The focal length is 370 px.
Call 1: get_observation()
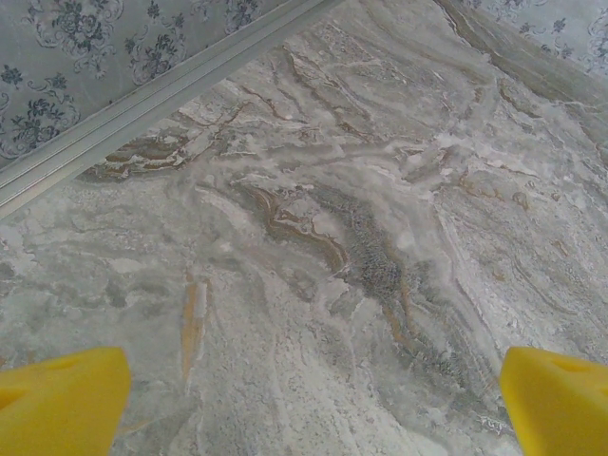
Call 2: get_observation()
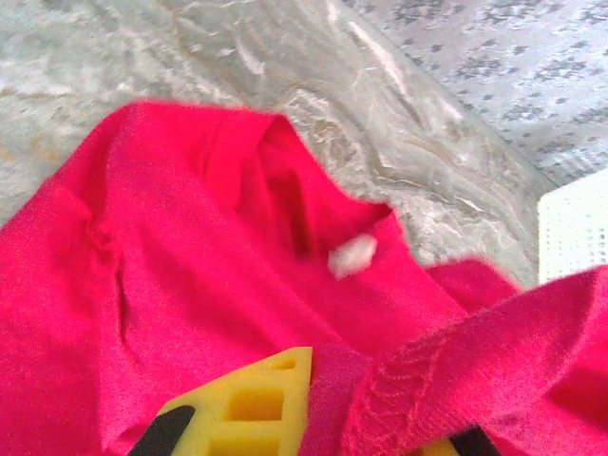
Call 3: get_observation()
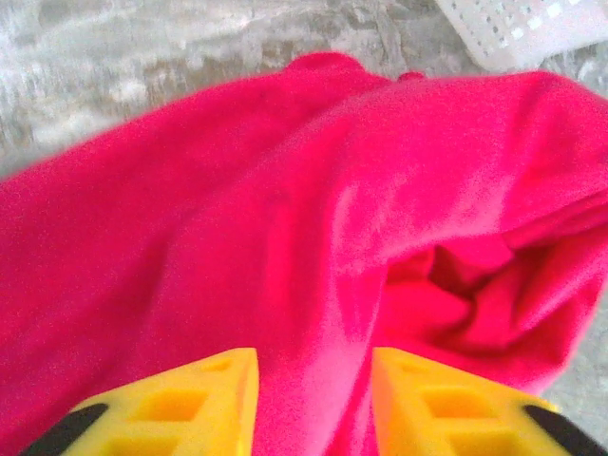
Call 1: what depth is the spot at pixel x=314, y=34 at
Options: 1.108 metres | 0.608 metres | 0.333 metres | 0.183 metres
0.333 metres
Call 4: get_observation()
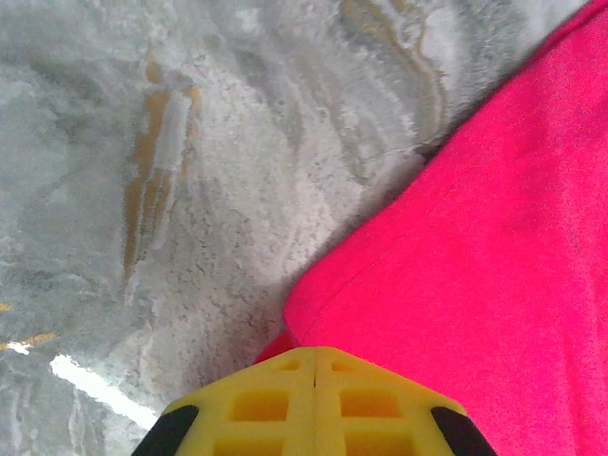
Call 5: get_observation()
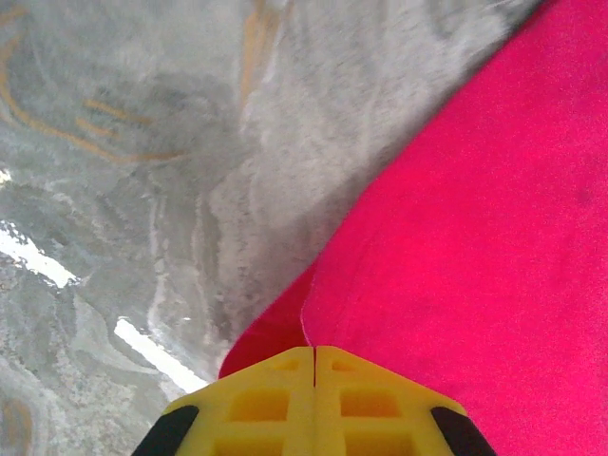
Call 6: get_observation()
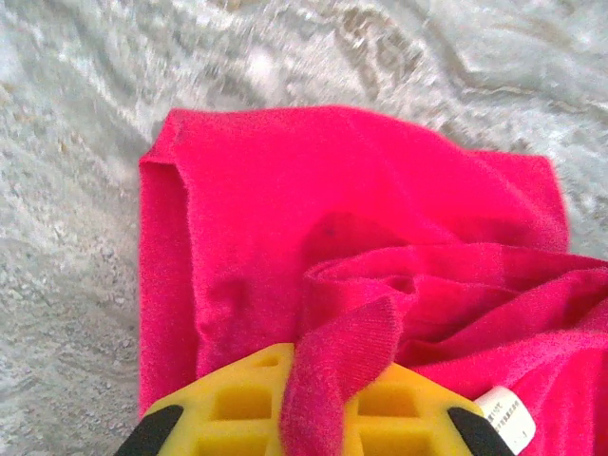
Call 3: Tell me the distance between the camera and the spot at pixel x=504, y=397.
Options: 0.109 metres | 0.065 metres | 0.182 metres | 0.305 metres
0.065 metres
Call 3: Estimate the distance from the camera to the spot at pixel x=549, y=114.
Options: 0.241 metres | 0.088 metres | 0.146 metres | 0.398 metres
0.146 metres
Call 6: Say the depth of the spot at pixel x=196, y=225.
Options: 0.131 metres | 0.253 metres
0.131 metres
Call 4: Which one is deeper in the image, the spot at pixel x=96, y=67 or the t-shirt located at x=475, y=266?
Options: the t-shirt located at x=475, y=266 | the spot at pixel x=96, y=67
the t-shirt located at x=475, y=266
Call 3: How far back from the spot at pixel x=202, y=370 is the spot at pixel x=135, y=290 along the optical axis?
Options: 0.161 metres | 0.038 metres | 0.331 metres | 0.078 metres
0.078 metres
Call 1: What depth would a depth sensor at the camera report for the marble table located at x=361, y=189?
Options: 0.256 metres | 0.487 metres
0.256 metres
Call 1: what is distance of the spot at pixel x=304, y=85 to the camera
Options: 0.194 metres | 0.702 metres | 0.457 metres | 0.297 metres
0.297 metres
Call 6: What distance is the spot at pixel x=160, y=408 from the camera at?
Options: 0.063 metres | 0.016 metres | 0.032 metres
0.063 metres
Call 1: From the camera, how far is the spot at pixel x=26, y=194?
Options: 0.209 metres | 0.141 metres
0.209 metres
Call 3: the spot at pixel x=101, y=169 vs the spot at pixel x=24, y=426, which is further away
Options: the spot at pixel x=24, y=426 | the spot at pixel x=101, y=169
the spot at pixel x=101, y=169
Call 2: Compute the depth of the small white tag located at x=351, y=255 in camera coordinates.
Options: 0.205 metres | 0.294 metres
0.294 metres
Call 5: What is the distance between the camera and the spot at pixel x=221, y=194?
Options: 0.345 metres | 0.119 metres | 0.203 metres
0.119 metres
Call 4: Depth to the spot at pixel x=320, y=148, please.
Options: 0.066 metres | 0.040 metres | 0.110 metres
0.110 metres
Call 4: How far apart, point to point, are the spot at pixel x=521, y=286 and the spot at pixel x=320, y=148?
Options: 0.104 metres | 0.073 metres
0.104 metres
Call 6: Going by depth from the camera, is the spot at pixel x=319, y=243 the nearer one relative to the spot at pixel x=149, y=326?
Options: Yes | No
No
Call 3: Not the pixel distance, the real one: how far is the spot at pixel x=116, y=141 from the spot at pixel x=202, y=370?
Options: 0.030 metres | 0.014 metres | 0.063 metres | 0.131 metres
0.131 metres
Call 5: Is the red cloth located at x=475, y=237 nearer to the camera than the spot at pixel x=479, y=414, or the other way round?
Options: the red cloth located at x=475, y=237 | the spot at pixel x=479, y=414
the red cloth located at x=475, y=237
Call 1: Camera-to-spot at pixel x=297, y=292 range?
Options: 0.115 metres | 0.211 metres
0.211 metres
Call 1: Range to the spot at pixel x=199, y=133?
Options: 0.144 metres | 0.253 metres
0.253 metres
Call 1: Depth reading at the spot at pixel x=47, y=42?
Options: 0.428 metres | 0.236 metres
0.236 metres
